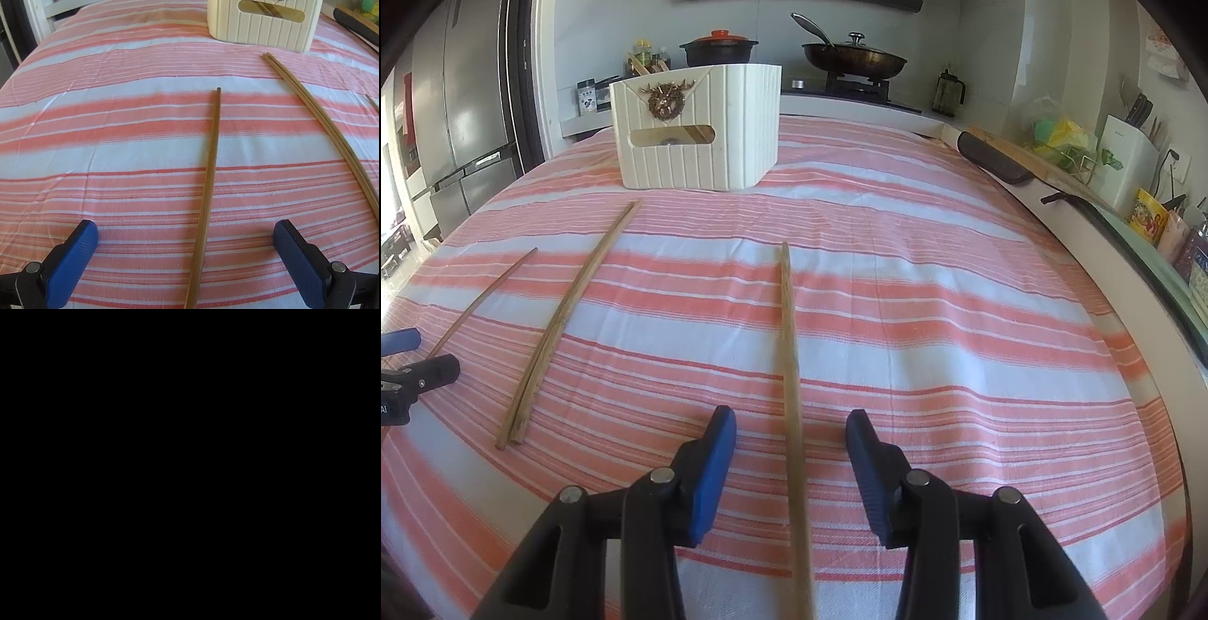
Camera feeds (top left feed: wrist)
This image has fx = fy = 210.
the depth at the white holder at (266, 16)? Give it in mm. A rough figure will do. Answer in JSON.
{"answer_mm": 220}
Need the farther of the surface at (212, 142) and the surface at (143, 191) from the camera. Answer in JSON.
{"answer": "surface at (212, 142)"}
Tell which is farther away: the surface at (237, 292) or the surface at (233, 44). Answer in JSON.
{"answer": "surface at (233, 44)"}
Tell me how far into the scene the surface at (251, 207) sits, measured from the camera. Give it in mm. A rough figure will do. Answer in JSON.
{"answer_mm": 117}
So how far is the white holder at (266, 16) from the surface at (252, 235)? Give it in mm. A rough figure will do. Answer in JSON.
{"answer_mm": 265}
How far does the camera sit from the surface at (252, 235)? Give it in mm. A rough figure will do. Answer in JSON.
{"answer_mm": 106}
